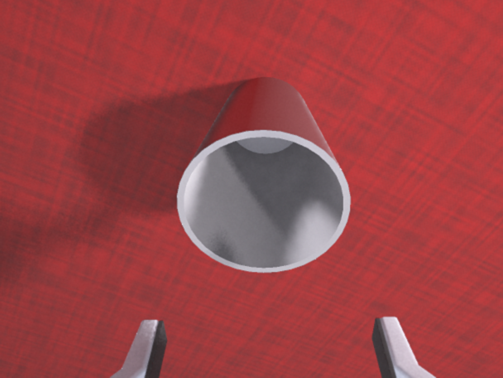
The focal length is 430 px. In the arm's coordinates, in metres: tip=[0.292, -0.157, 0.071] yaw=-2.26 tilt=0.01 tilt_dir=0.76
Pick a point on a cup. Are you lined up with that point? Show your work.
Cup: pixel (264, 183)
Going straight down, the gripper lands at: (269, 125)
Gap right in the picture ~ -0.004 m
Gap up in the picture ~ -0.024 m
Picture right, in the arm's axes = (cos(yaw), sin(yaw)) = (cos(-2.26), sin(-2.26)) = (-0.636, -0.772)
Picture up, in the arm's axes = (-sin(yaw), cos(yaw)) = (0.772, -0.636)
Move = gap right * picture right + gap up * picture up = -0.004 * (-0.636, -0.772) + (-0.024) * (0.772, -0.636) = (-0.016, 0.018) m
Goal = tip + move = (0.292, -0.157) + (-0.016, 0.018) = (0.276, -0.139) m
Distance to move = sqrt((-0.016)**2 + 0.018**2) = 0.024 m
Lined up (within 0.02 m)? 0.024 >= 0.02, so no
